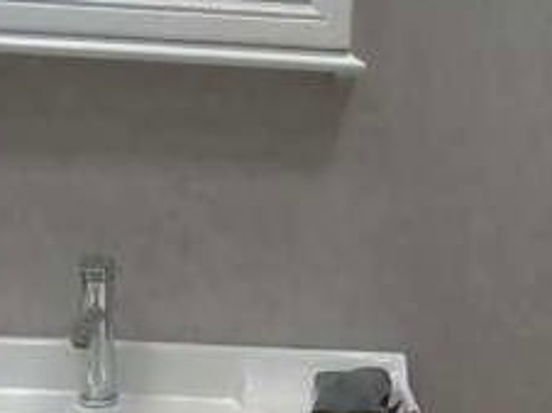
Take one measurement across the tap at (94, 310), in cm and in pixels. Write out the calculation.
Actual span ~ 19.8 cm
Opposite edges: (93, 255), (96, 406)
Span in pixels = sqrt((96 - 93)**2 + (406 - 255)**2) = 151 px
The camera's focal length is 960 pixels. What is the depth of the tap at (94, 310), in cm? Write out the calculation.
Depth = focal length * actual span / span in pixels = 960 * 19.8 / 151 = 125.9 cm
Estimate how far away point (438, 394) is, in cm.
132.7
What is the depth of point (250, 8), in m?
1.106
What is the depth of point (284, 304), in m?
1.291
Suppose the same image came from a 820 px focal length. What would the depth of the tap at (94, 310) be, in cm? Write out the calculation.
Depth = focal length * actual span / span in pixels = 820 * 19.8 / 151 = 107.5 cm
